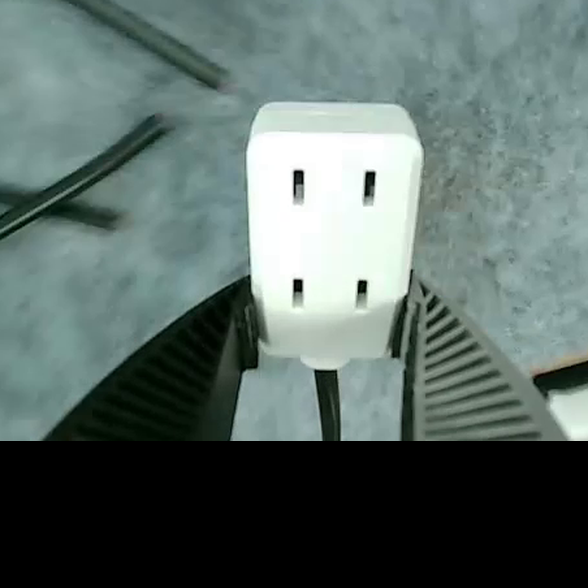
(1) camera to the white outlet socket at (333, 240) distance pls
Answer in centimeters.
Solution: I'd say 11.0 cm.
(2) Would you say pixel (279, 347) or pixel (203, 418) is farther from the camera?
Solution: Looks like pixel (279, 347).
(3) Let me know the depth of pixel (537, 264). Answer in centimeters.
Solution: 17.1 cm or so.
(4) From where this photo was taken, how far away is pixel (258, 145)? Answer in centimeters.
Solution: It's roughly 10.2 cm from the lens.
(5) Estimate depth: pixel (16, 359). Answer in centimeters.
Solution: About 17.6 cm from the camera.
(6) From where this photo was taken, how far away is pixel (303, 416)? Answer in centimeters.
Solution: The depth is 19.8 cm.
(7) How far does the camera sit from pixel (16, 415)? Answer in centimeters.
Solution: Approximately 18.7 cm.
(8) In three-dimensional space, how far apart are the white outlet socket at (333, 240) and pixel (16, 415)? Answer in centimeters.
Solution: That's roughly 13.5 cm.
